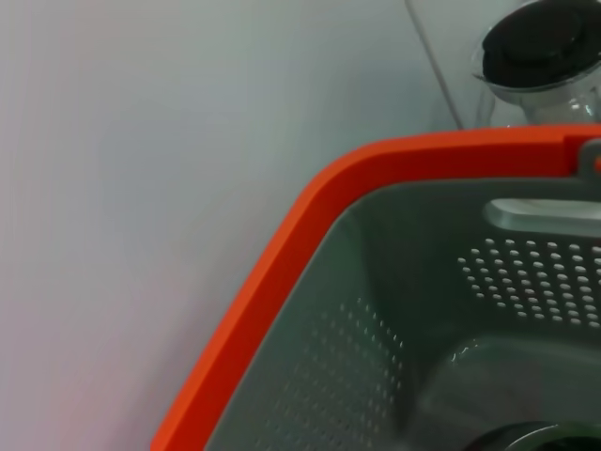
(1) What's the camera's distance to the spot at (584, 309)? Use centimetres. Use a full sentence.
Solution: The distance between the camera and the spot at (584, 309) comes out to 32.0 centimetres.
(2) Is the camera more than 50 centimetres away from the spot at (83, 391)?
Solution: No.
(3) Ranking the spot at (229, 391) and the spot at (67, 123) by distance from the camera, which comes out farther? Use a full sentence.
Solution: Depth comparison of the spot at (229, 391) and the spot at (67, 123): the farther is the spot at (229, 391).
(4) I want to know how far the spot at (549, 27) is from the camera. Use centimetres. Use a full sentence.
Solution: Relative to the camera, the spot at (549, 27) sits at a depth of 36.7 centimetres.
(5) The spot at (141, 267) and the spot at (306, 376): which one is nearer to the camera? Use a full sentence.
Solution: Between the spot at (141, 267) and the spot at (306, 376), the lens is nearest to the spot at (141, 267).
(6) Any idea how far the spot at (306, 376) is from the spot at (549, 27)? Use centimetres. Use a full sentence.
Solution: The real-world distance between the spot at (306, 376) and the spot at (549, 27) is approximately 26.6 centimetres.
